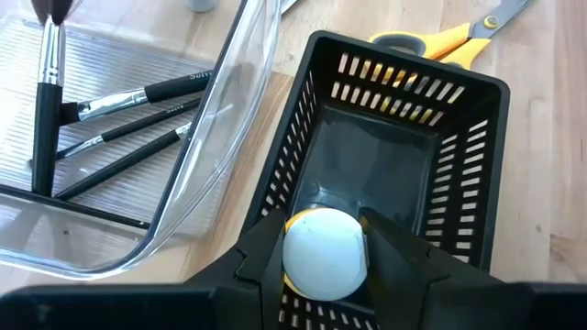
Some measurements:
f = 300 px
the surface at column 33, row 276 observed depth (inches): 7.1
further back: the surface at column 157, row 122 or the surface at column 354, row 240: surface at column 157, row 122
viewer distance to the white-and-yellow pot at column 323, row 252 (inches): 3.5
the surface at column 297, row 102 camera range (inches): 6.3
